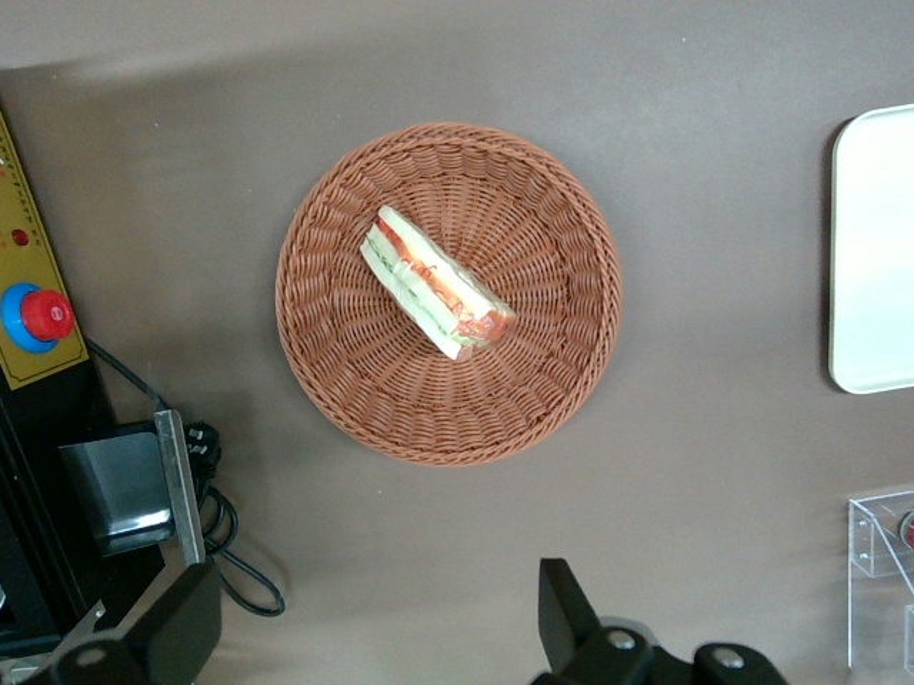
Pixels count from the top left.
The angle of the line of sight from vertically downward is 14°.
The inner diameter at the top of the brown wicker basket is 10.8 inches.
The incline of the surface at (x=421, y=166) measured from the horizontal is 59°.
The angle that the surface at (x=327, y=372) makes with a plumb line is 28°.
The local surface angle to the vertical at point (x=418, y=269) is 49°.
